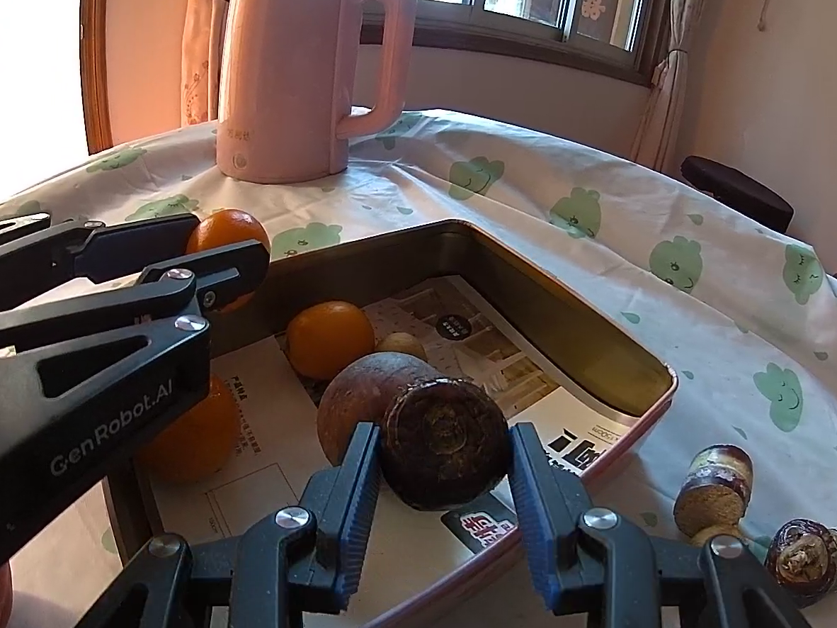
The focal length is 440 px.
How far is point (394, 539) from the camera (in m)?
0.14
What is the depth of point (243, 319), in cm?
18.8
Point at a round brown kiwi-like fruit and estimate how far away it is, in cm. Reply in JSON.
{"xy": [445, 449], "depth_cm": 10.8}
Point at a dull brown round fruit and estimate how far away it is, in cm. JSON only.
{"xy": [363, 391], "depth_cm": 13.6}
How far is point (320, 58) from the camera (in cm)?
31.3
